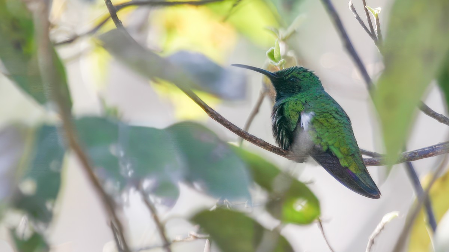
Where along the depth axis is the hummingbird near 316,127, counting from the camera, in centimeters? 27.6 centimeters from the camera.
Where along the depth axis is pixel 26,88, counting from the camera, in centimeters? 21.6 centimeters from the camera.
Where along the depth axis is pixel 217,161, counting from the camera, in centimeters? 23.3 centimeters from the camera.
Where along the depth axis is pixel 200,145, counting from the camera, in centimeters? 23.7 centimeters from the camera.
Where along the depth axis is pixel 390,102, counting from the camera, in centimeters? 14.3 centimeters from the camera.
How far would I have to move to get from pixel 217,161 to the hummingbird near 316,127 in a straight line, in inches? ~2.7 inches
